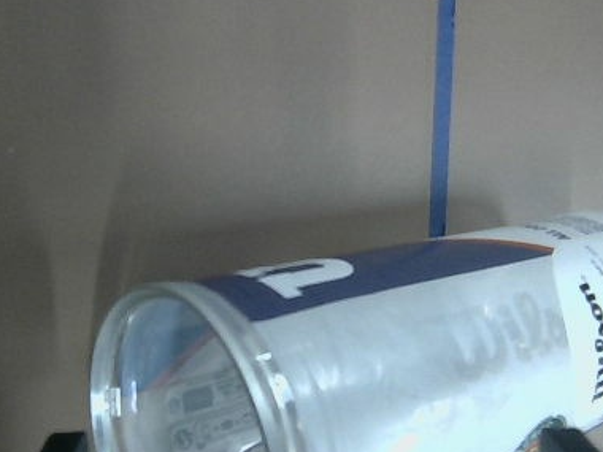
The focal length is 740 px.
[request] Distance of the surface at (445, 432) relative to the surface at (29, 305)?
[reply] 102 millimetres.
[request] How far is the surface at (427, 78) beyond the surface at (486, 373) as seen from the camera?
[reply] 87 millimetres.
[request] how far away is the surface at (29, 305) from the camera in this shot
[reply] 175 millimetres.
